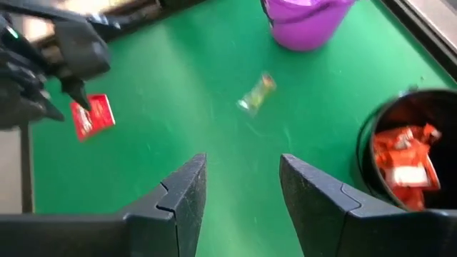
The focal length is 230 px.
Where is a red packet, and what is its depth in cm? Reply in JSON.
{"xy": [93, 121], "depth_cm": 43.0}
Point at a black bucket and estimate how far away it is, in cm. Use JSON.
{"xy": [425, 106], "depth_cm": 27.0}
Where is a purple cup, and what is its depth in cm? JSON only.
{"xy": [305, 24], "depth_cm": 32.0}
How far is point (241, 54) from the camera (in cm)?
43.7
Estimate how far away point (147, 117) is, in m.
0.422
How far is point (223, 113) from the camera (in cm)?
40.2
